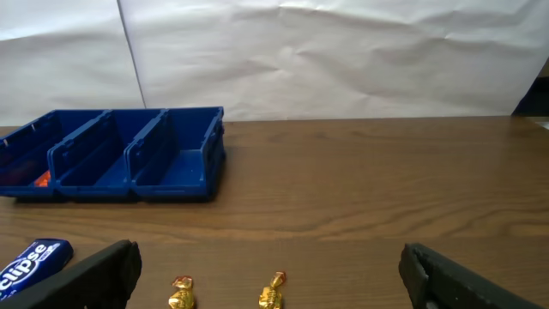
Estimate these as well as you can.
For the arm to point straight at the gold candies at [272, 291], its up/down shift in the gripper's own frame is 15 centimetres down.
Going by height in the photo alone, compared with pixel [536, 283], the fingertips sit higher.
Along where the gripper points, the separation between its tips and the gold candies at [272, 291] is 9 centimetres.
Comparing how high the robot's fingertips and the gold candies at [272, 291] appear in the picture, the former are higher.
